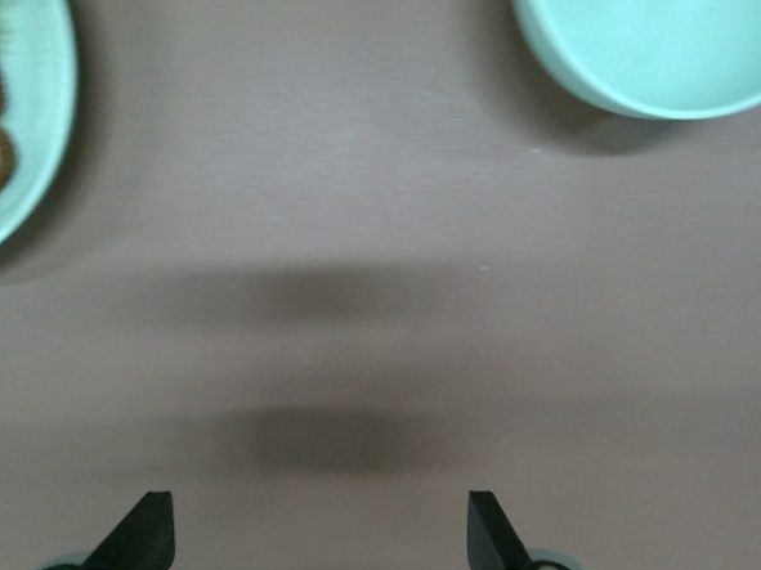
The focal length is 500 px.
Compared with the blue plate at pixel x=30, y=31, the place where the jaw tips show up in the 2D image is lower.
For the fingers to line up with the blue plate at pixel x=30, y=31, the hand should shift 132 millimeters to the left.
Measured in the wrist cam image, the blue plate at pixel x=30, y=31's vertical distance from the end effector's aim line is 182 millimeters up.
